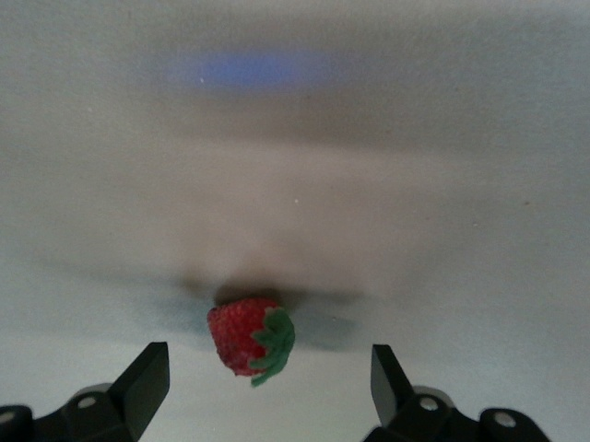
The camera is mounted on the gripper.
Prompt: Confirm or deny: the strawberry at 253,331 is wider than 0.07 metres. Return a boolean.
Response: False

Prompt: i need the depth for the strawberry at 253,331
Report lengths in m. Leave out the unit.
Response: 0.131

